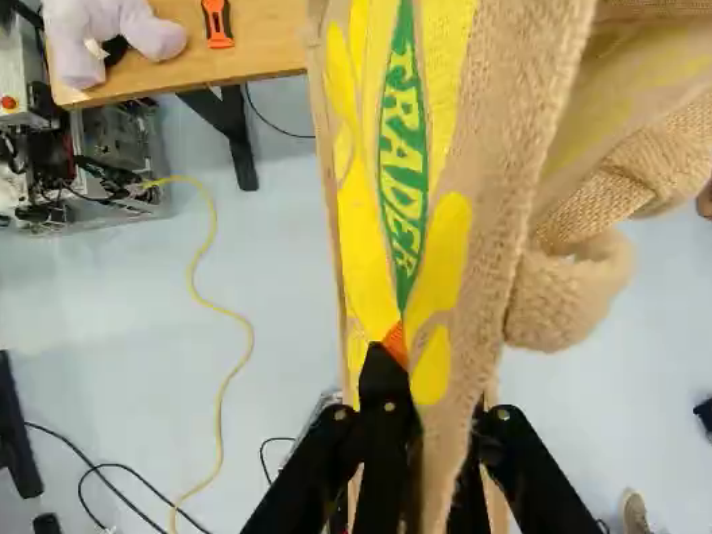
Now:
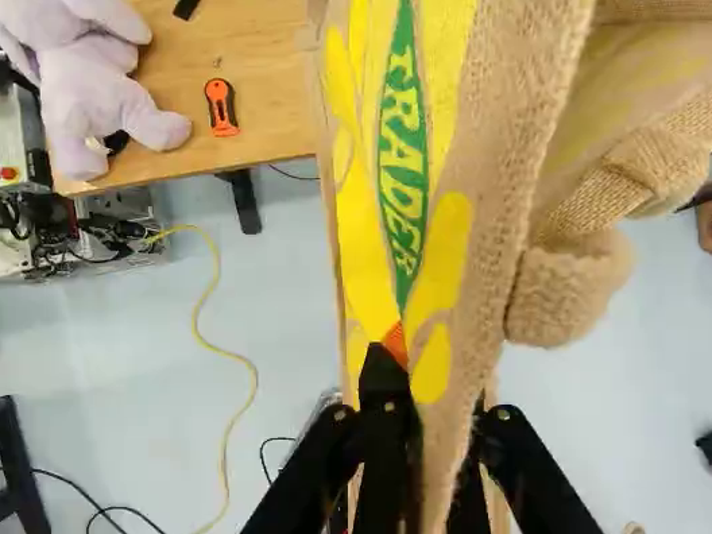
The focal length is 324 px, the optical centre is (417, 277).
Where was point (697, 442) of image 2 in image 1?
[695, 410]
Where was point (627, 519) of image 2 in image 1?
[624, 486]
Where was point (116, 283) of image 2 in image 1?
[113, 238]
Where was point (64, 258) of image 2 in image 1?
[60, 194]
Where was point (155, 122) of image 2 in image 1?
[152, 26]
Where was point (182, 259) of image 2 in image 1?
[179, 215]
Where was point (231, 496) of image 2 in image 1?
[225, 456]
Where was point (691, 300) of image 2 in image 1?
[689, 266]
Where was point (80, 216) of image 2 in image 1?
[77, 151]
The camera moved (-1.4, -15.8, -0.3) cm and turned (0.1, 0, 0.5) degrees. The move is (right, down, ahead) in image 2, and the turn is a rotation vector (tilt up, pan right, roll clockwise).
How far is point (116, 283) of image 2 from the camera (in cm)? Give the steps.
In image 1: (113, 238)
Lens distortion: small
With the camera's turn undone = (113, 238) rotated by (-0.1, 0, -0.5) degrees = (113, 241)
Disparity in y = 241 - 283 = -42 px
Pixels from centre = 241 - 277 = -36 px
Depth = (focal length * move down - pixels from centre * move ahead) / disparity = (324 * (-15.8) - (-36) * (-0.3)) / (-42) = (-5119.2 - 10.8) / (-42) = -5130 / (-42) = 122.1 cm
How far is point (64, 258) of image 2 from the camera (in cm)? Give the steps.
In image 1: (60, 194)
Lens distortion: too large to triangulate
Depth: about 83.4 cm
